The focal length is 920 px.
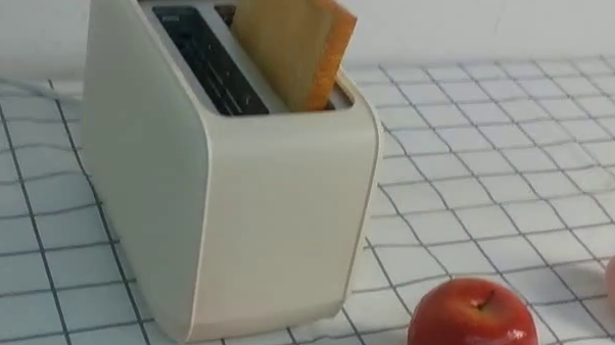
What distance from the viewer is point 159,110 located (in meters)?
0.529

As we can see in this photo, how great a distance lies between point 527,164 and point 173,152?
1.459 ft

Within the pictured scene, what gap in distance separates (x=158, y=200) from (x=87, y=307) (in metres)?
0.107

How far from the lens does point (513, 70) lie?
1021mm

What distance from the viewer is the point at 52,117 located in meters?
0.784

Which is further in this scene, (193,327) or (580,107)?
(580,107)

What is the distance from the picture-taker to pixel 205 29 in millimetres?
577

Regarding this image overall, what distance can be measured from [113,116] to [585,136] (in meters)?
0.518

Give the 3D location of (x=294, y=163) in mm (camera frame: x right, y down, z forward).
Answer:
(-7, -5, 502)

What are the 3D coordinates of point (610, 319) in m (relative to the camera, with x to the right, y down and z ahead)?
(0.230, 0.112, 0.701)

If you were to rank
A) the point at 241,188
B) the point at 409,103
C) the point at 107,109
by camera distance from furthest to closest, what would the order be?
the point at 409,103, the point at 107,109, the point at 241,188

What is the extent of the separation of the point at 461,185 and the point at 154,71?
0.365 metres

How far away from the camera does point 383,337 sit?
632 mm

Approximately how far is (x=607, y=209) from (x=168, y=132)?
463 millimetres

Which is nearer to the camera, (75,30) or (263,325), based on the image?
(263,325)

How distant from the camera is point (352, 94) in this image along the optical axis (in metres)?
0.535

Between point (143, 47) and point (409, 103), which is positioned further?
point (409, 103)

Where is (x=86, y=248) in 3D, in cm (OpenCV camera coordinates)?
(-15.8, 5.4, 65.3)

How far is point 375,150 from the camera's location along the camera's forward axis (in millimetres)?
525

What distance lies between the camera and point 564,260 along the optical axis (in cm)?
75.0

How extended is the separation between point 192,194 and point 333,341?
0.176 metres

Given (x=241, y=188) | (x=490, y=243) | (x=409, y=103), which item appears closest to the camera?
(x=241, y=188)

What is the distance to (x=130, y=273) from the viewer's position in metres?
0.635
